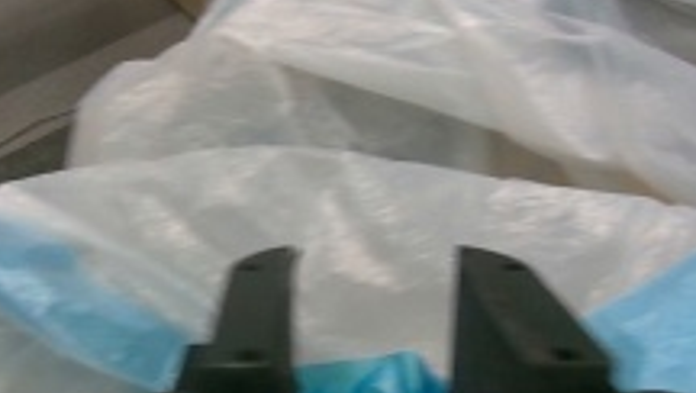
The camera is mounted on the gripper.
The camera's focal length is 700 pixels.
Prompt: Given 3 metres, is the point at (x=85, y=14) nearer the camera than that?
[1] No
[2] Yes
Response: [2]

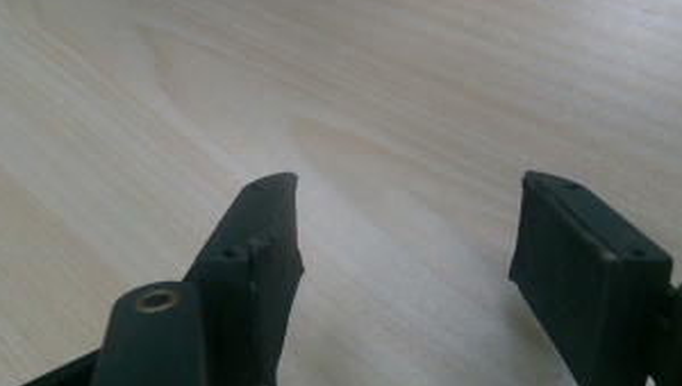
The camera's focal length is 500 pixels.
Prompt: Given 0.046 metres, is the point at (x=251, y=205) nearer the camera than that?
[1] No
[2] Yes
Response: [1]

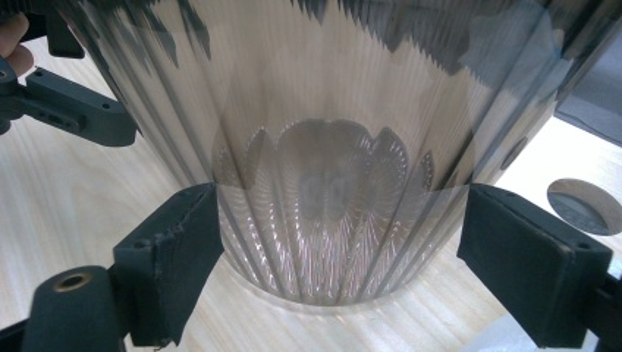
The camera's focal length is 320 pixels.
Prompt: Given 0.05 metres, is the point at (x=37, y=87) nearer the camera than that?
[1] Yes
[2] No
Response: [2]

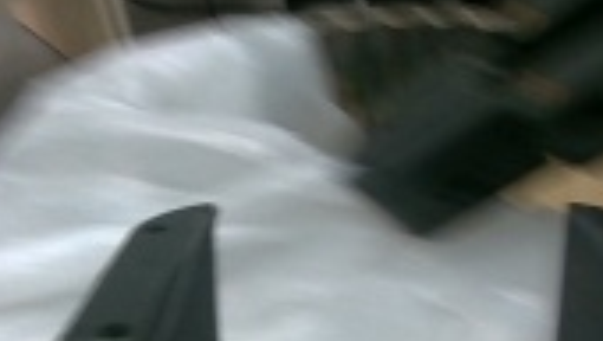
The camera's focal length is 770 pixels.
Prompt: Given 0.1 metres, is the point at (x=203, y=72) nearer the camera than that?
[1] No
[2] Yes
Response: [1]

